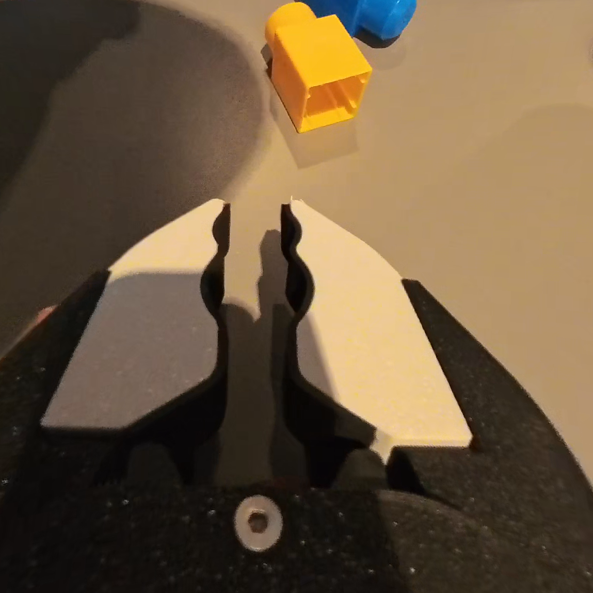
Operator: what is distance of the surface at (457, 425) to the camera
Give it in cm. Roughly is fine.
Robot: ~7 centimetres
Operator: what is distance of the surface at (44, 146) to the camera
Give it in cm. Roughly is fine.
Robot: ~18 centimetres
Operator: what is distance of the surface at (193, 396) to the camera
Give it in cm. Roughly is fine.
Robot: ~7 centimetres
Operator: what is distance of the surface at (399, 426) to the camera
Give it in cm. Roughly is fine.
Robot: ~7 centimetres
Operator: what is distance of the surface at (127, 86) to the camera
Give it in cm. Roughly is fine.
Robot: ~19 centimetres
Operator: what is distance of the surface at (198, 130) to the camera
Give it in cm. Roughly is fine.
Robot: ~19 centimetres
